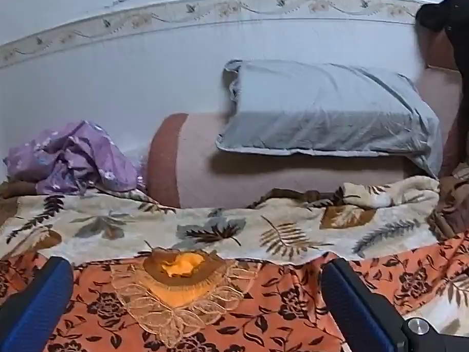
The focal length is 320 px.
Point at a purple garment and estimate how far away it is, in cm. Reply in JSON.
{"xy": [70, 159], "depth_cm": 79.8}
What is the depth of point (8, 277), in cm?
53.2
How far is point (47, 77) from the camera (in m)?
1.071
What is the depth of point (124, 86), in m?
1.046
